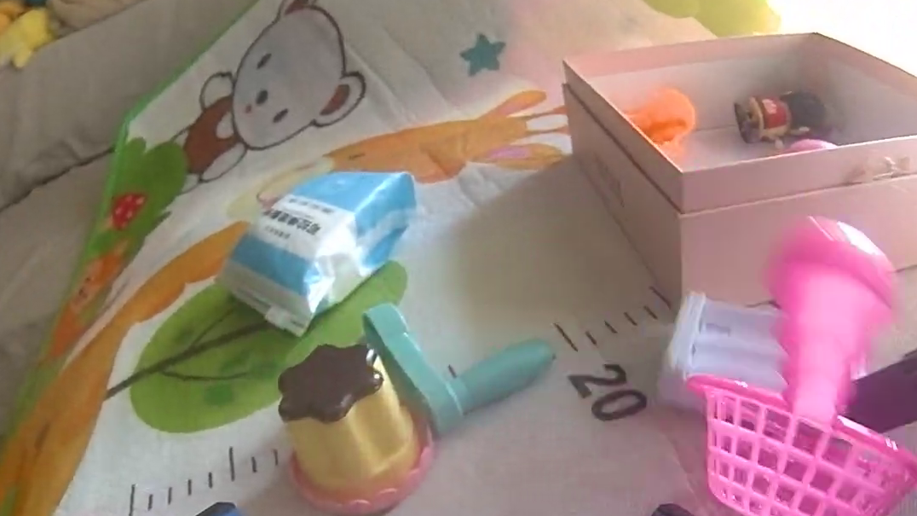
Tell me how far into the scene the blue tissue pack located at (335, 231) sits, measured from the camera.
31.7 cm

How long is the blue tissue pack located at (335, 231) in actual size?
11.1 cm

